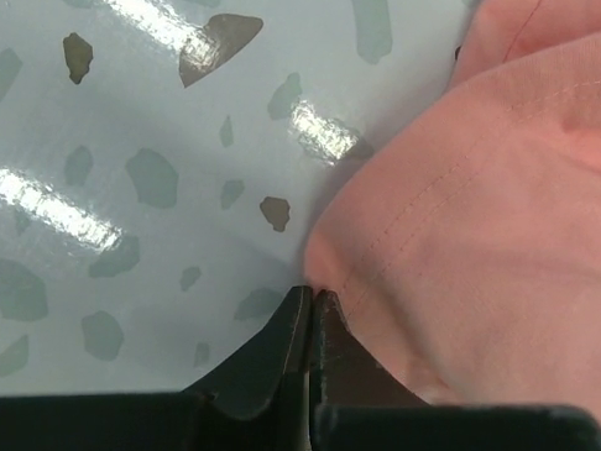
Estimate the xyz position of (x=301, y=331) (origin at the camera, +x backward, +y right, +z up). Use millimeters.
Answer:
(-109, 0, -24)

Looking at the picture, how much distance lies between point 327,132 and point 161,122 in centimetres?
4.7

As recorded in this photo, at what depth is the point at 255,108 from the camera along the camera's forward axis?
0.457 ft

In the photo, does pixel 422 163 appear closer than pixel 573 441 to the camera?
No

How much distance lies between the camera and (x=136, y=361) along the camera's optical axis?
15.1cm

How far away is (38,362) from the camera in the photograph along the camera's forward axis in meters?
0.148

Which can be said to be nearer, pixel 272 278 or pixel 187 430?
pixel 187 430

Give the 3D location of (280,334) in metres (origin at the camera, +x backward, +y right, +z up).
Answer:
(-0.106, -0.004, -0.024)

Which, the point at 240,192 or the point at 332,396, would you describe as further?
the point at 240,192

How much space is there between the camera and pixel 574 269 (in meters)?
0.142

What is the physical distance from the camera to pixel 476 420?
1.25 inches

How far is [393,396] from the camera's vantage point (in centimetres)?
7.4

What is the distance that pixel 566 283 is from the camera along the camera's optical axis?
5.53 inches

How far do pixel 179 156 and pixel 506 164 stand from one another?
0.315 feet

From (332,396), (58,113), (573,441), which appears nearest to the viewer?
(573,441)

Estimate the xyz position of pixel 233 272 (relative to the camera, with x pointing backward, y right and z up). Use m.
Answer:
(-0.149, -0.020, -0.014)

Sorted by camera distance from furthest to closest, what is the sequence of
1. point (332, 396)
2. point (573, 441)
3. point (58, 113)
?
point (58, 113)
point (332, 396)
point (573, 441)

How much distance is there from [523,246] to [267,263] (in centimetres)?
7.8

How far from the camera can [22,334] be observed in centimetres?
14.6

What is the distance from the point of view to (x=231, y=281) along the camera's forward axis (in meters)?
0.149

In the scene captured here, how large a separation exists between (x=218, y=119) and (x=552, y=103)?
0.097 m

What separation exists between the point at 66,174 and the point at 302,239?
0.225ft

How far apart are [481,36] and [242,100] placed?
0.237ft
